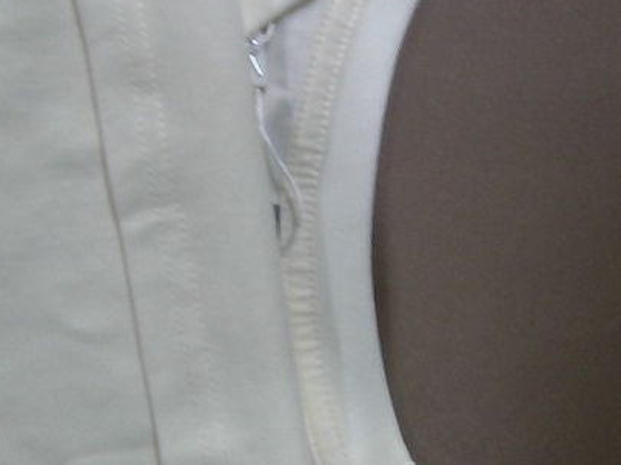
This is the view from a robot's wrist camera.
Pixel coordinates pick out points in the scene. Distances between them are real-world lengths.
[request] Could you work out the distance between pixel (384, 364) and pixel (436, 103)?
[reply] About 8.3 cm
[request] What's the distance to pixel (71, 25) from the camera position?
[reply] About 20.8 cm
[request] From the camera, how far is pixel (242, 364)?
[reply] About 21.1 cm
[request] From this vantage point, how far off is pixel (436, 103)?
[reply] About 22.3 cm
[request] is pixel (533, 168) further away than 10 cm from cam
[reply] Yes
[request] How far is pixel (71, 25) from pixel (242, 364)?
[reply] About 11.2 cm
